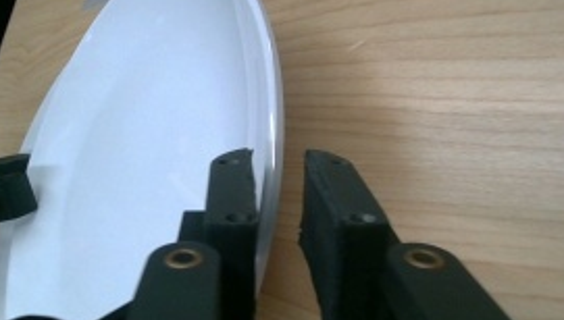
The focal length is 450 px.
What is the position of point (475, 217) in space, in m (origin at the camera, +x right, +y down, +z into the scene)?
(0.051, 0.015, 0.124)

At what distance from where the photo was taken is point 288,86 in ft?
0.584

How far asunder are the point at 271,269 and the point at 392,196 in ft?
0.164

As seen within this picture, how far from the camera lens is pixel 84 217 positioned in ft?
0.732

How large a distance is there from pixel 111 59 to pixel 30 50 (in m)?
0.204

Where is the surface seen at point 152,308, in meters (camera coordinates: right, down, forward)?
(-0.017, 0.020, 0.059)

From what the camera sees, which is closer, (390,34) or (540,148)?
(540,148)

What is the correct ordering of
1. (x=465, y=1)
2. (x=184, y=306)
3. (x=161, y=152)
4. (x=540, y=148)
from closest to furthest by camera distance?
1. (x=184, y=306)
2. (x=540, y=148)
3. (x=465, y=1)
4. (x=161, y=152)

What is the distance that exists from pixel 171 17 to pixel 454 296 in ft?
0.587

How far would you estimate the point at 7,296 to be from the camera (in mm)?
219

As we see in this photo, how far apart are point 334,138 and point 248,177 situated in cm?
7.3

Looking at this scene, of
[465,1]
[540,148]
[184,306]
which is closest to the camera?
[184,306]

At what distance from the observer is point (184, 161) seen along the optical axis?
7.55 inches

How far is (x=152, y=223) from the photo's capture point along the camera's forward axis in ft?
0.637

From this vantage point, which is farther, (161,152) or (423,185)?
(161,152)

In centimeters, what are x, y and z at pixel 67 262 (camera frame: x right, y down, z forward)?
(-10.7, 5.2, 21.7)

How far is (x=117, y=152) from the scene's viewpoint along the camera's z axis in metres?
0.226

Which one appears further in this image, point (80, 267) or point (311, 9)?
point (80, 267)

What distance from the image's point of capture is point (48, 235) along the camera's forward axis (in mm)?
229

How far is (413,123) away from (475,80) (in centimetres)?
2.1

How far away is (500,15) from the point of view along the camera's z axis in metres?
0.134

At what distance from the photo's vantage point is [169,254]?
2.75 inches

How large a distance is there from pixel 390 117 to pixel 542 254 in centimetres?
5.7
